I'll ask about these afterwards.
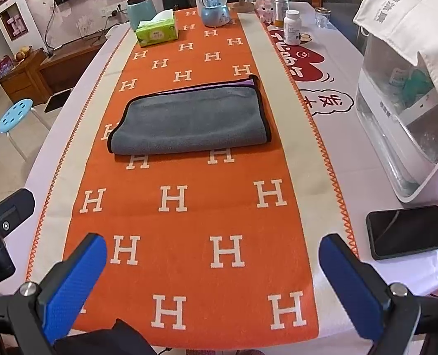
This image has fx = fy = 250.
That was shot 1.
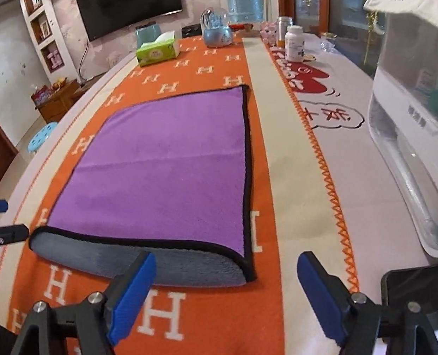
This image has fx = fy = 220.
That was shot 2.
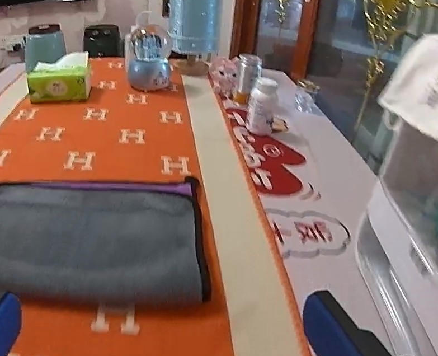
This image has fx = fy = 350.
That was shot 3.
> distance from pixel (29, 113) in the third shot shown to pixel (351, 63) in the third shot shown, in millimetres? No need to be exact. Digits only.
722
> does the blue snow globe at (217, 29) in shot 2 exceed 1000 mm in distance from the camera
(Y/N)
N
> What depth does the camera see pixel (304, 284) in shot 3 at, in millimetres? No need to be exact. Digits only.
363
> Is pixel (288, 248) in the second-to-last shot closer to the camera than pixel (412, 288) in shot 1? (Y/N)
Y
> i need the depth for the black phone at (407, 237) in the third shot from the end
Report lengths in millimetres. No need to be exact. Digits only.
291
